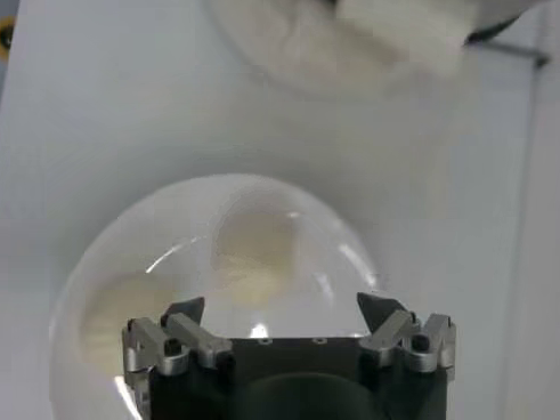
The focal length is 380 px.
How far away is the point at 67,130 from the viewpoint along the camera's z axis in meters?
0.32

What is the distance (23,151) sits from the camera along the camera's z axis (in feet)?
1.00

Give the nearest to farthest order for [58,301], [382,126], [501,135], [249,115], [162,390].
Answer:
[162,390], [58,301], [249,115], [382,126], [501,135]

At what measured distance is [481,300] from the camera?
1.549 ft

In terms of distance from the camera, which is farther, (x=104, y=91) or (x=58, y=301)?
(x=104, y=91)

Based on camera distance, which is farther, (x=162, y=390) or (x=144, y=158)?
(x=144, y=158)

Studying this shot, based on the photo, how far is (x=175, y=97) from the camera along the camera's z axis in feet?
1.15

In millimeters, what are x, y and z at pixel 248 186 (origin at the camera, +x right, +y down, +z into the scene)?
(-29, -21, 343)

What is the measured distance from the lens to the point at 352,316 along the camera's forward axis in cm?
39.3

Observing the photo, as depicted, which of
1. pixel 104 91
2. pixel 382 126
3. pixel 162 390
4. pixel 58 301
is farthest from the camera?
pixel 382 126

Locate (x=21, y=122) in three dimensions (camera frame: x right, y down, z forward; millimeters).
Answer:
(-216, -73, 304)

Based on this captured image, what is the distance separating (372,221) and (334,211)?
0.05 meters

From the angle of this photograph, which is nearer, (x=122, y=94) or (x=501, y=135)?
(x=122, y=94)

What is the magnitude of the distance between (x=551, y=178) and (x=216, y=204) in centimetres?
42.0

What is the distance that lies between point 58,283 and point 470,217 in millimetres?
454

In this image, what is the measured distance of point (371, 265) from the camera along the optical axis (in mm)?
386

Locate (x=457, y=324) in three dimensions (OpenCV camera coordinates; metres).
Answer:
(0.216, 0.139, 0.460)

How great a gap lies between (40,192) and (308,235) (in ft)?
0.80

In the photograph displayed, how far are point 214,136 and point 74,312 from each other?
19.6 cm

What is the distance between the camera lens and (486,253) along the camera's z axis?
476 mm

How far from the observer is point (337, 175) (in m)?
0.41

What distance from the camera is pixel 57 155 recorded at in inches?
12.31

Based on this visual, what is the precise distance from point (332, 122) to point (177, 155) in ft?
0.55
